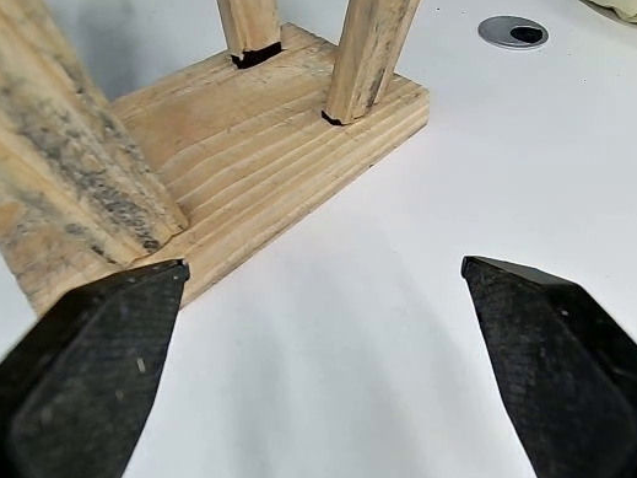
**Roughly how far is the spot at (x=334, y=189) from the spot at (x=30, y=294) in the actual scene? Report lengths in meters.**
roughly 0.156m

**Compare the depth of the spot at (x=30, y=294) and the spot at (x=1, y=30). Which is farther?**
the spot at (x=30, y=294)

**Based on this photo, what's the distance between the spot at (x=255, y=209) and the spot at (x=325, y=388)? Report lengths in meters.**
roughly 0.093m

